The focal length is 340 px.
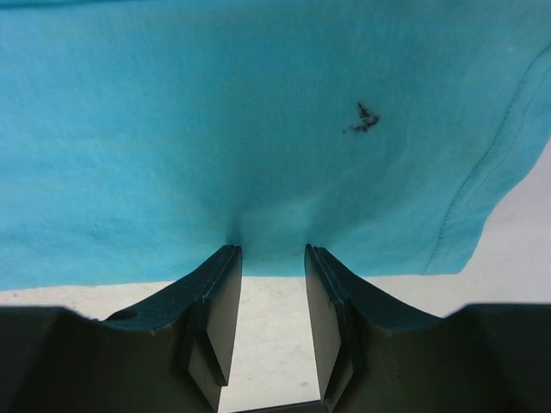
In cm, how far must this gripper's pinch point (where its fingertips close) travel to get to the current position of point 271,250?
2.1

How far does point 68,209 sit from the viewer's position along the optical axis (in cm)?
14.1

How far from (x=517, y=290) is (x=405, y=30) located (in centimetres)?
20.8

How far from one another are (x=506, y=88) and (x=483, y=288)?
0.495ft

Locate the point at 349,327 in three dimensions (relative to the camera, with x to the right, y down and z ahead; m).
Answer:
(0.015, 0.025, 0.069)

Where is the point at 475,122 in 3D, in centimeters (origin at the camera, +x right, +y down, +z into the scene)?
(7.5, -3.1, 12.5)

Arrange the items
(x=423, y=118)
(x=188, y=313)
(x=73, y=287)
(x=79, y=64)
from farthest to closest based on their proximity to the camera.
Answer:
(x=73, y=287)
(x=423, y=118)
(x=79, y=64)
(x=188, y=313)

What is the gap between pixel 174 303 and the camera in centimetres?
8.1

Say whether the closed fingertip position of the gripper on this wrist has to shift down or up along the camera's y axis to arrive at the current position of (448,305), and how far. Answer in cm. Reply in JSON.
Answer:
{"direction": "down", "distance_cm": 4.9}

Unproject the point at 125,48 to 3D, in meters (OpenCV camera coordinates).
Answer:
(-0.044, -0.047, 0.100)

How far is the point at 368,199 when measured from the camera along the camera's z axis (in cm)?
14.9

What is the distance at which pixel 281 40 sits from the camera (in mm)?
101

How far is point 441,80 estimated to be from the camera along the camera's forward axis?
11.3 cm

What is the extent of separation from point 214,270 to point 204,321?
0.099 ft

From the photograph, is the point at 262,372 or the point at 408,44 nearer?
the point at 408,44

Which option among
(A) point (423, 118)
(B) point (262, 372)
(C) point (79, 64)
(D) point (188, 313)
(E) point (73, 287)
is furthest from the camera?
(B) point (262, 372)

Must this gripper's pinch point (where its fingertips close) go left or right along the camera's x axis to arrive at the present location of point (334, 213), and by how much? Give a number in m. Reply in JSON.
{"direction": "right", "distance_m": 0.030}

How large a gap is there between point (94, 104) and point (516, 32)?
135mm

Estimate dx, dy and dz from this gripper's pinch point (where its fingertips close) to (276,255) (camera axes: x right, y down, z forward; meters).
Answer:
(0.004, 0.007, 0.023)

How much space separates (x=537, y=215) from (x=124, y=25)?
0.653ft

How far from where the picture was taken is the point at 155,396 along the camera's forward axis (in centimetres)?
5.5

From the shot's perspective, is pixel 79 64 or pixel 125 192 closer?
pixel 79 64

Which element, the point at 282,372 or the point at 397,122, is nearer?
the point at 397,122

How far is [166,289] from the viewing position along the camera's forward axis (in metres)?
0.09

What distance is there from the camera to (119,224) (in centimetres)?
14.9

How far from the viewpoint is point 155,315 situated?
0.233ft

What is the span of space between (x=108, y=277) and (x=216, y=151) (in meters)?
0.10
